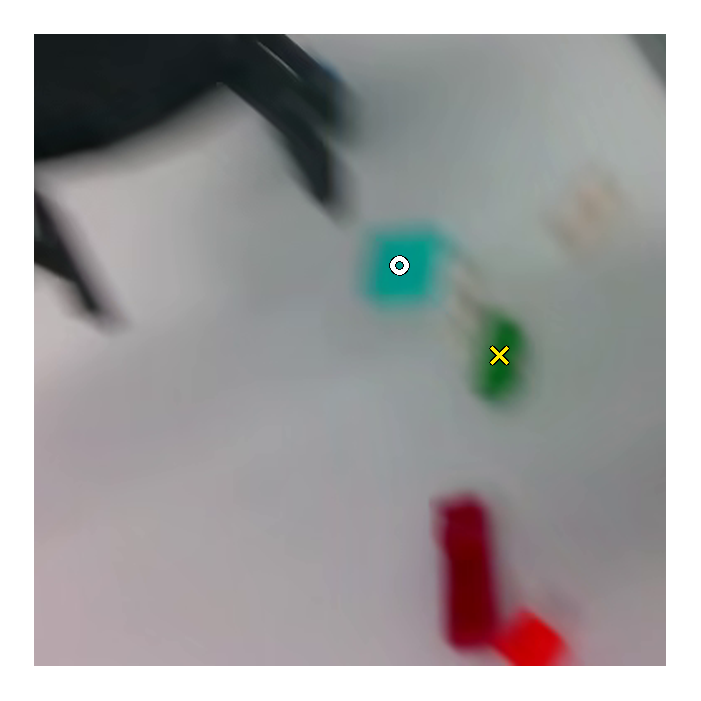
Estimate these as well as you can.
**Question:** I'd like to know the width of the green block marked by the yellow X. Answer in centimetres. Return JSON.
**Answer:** {"answer_cm": 1.6}

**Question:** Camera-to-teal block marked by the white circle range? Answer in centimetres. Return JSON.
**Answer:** {"answer_cm": 39.9}

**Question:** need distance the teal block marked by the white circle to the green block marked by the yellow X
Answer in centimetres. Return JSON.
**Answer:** {"answer_cm": 5.9}

